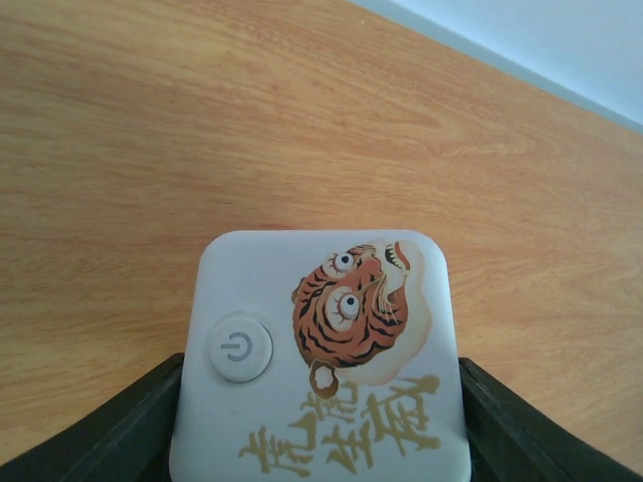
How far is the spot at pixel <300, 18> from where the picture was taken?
Estimated at 0.209 m.
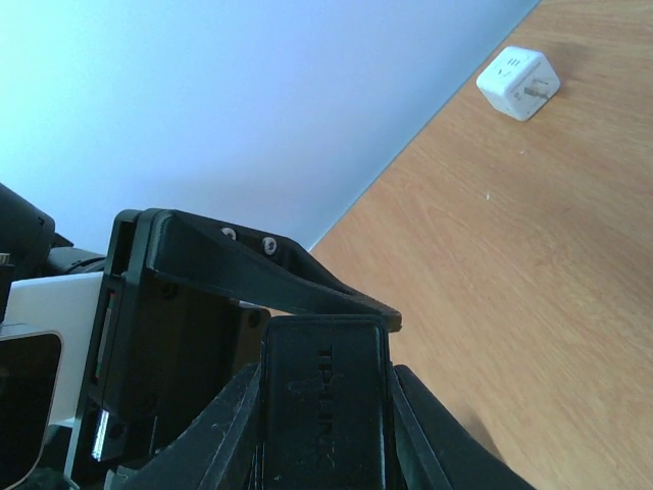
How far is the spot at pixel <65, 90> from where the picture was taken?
Estimated at 0.531 m.
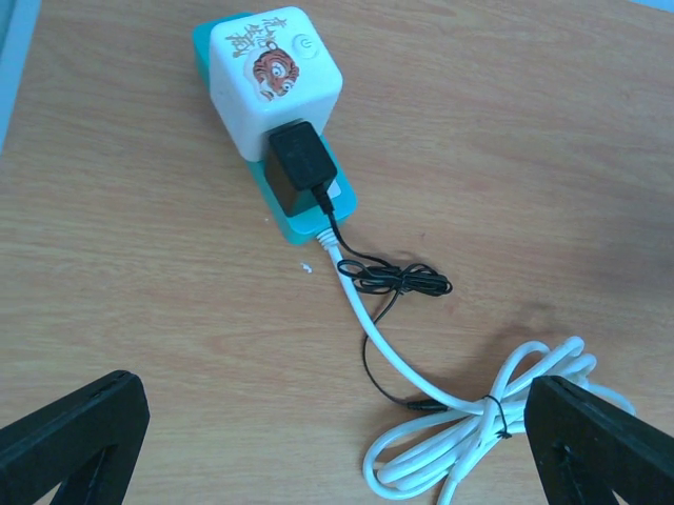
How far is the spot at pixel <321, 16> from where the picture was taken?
Estimated at 0.329 m.
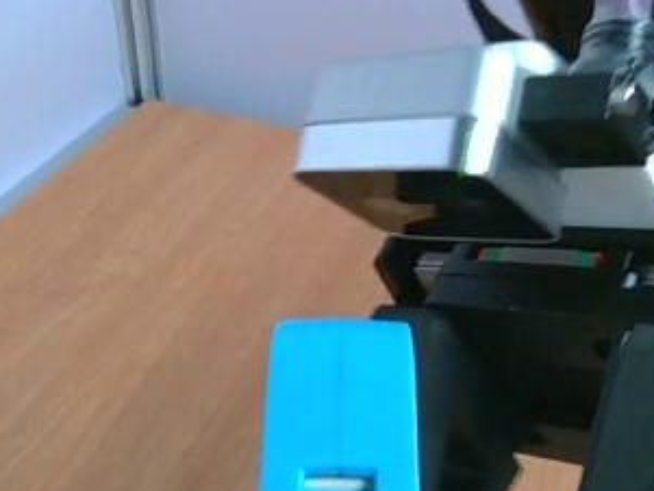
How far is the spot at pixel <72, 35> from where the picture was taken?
Estimated at 0.785 m.
